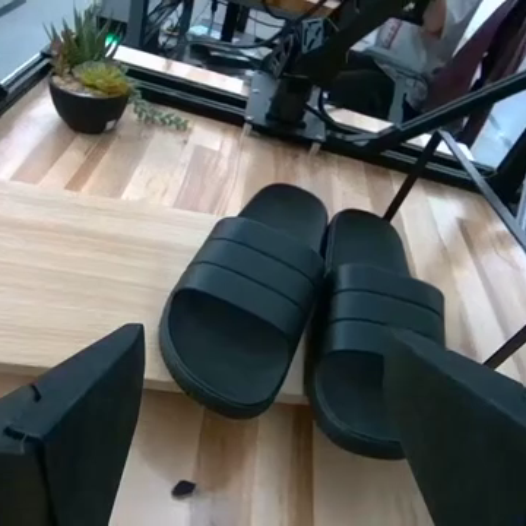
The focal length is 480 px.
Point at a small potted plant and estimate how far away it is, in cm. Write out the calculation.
Location: (94, 89)
Edge pixels: (63, 118), (125, 71)
Apparent span = sqrt((125 - 63)**2 + (118 - 71)**2) = 78 px
Real span ~ 9.9 cm
Distance = focal length * real span / apparent span = 480 * 9.9 / 78 = 60.9 cm
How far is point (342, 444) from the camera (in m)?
0.30
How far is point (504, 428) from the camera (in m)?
0.07
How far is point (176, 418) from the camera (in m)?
0.36
